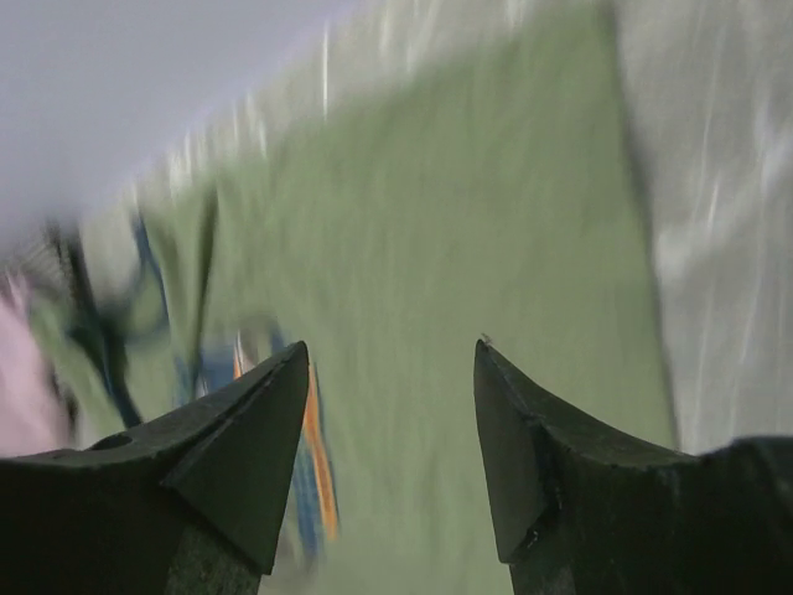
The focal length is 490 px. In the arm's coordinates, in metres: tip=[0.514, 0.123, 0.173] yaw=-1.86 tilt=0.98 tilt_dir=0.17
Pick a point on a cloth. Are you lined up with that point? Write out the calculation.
Cloth: pixel (459, 207)
Where the gripper would land if it went straight down: (551, 318)
Error right in the image ≈ -0.059 m
Error up in the image ≈ 0.068 m
Image right, in the arm's axes = (cos(yaw), sin(yaw)) = (cos(-1.86), sin(-1.86)) = (-0.285, -0.958)
Image up, in the arm's axes = (-sin(yaw), cos(yaw)) = (0.958, -0.285)
Move = error right × image right + error up × image up = -0.059 × (-0.285, -0.958) + 0.068 × (0.958, -0.285) = (0.082, 0.037) m
Target = tip + move = (0.514, 0.123) + (0.082, 0.037) = (0.596, 0.160) m
Length of the move = √(0.082² + 0.037²) = 0.090 m
Lined up (within 0.02 m)? 0.090 ≥ 0.02, so no
